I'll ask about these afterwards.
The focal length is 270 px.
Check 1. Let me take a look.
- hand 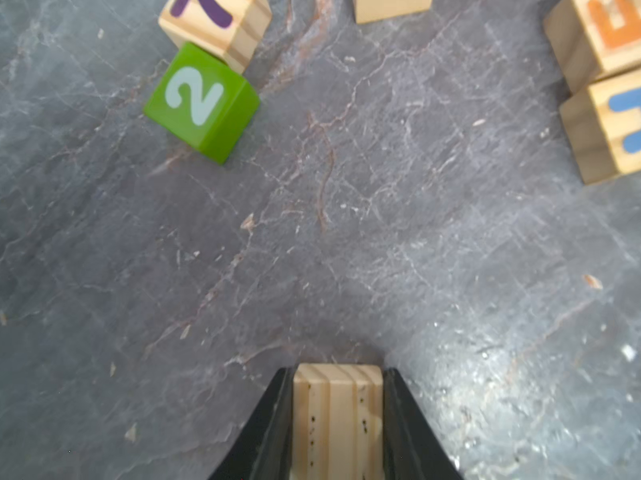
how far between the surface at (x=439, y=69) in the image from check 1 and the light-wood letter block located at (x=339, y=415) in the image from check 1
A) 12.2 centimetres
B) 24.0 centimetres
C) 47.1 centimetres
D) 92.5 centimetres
A
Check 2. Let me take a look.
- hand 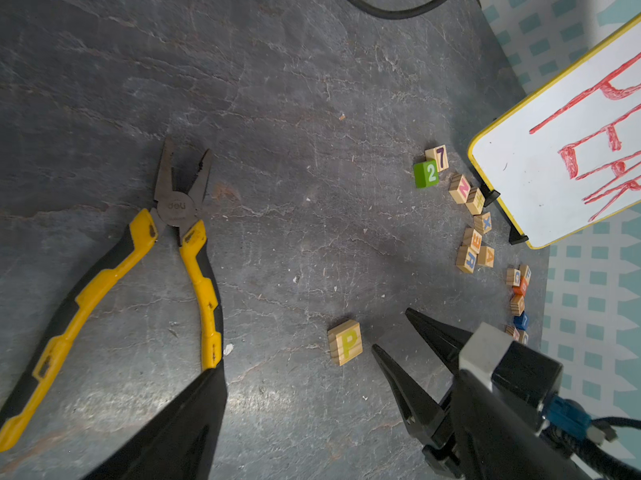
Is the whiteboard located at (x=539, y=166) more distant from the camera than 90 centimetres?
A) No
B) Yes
A
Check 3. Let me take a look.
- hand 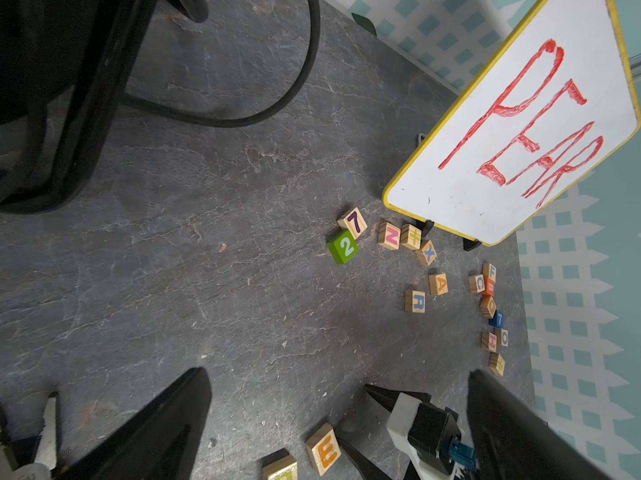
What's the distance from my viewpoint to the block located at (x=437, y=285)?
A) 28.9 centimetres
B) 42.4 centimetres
B
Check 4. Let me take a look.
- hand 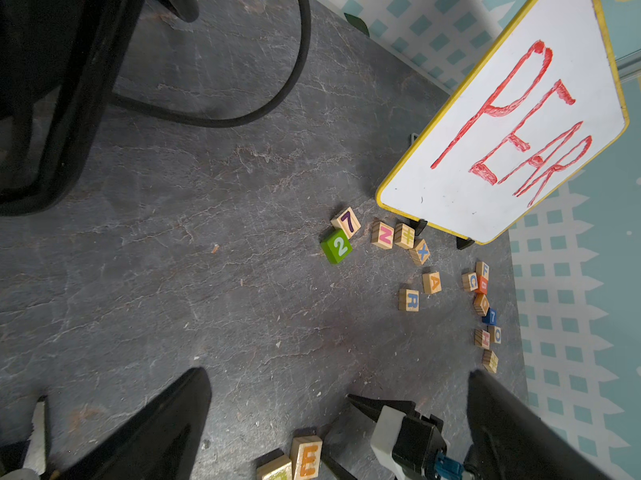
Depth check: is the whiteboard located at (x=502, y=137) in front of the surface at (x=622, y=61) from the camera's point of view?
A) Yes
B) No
A
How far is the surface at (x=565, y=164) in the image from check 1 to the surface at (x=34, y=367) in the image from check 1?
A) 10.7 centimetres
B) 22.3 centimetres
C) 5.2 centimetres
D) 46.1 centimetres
B
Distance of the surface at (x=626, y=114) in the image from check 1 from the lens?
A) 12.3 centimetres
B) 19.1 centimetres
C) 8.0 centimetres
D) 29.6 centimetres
C
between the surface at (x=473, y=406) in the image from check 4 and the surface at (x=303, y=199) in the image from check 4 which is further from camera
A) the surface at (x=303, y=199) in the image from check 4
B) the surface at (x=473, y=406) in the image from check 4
A
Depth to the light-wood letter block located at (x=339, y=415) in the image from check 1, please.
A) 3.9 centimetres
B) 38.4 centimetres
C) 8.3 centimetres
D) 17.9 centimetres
C
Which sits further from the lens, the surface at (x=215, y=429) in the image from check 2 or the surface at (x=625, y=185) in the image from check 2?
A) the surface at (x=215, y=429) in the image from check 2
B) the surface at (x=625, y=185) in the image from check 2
B
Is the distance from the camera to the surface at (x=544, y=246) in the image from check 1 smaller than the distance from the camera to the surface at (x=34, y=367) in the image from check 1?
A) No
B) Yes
B
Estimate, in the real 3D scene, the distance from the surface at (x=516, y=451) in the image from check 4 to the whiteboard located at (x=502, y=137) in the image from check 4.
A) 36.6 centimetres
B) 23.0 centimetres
A
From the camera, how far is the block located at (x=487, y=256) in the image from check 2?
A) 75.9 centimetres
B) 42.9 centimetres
B
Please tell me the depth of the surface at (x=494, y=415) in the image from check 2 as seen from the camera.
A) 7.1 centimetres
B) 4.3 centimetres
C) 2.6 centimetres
A
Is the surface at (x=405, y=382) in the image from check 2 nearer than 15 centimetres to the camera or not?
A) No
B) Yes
A
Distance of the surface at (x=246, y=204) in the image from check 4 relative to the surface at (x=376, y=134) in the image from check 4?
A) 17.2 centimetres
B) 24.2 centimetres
B
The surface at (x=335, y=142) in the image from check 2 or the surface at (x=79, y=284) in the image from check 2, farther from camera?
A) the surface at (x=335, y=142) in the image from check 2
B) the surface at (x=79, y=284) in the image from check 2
A
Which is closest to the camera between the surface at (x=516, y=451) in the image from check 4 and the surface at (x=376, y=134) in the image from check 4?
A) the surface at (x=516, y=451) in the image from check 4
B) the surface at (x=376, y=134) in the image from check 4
A
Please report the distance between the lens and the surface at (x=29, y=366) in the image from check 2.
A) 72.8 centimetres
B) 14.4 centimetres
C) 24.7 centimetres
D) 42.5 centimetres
B
